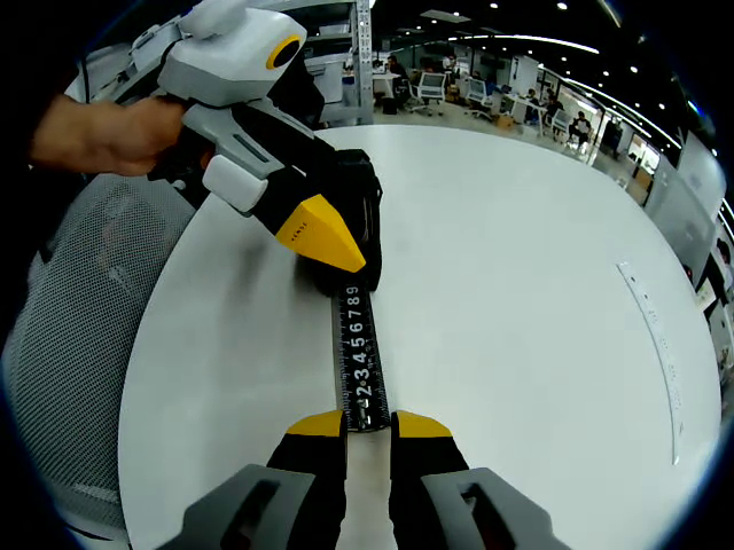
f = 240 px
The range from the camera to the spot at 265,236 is 226 millimetres.
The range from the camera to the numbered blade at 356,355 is 127 millimetres.
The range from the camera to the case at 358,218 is 150 millimetres.
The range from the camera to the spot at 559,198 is 287 millimetres.
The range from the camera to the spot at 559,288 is 181 millimetres.
